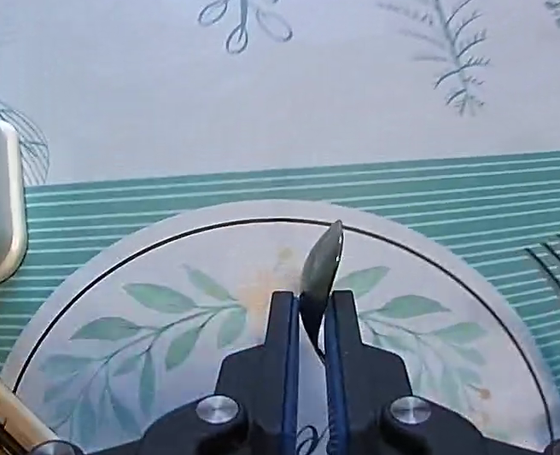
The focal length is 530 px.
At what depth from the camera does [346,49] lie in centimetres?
19.6

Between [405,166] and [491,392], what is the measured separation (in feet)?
0.283

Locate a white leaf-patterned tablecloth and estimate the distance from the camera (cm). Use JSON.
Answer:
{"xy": [305, 8], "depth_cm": 20.0}

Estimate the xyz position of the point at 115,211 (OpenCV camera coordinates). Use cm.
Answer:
(-5.6, -0.5, 17.3)

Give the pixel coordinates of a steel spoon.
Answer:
[323, 277]

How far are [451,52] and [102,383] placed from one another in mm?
182

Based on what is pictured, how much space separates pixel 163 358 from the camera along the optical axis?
16.2 centimetres

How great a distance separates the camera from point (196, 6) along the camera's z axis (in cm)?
19.7

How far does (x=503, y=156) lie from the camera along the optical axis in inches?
7.42

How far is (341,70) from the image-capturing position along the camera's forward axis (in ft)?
0.635

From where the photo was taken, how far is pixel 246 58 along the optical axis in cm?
19.2

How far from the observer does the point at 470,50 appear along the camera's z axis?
7.91 inches

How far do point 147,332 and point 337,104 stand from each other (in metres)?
0.105

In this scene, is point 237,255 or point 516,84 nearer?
point 237,255

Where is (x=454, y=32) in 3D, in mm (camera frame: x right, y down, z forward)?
(74, -81, 203)

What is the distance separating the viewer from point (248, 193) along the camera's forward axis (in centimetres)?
17.8

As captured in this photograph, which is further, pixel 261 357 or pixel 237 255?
pixel 237 255

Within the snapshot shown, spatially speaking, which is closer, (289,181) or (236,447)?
(236,447)

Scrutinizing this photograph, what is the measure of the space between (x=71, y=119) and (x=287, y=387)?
0.453 feet
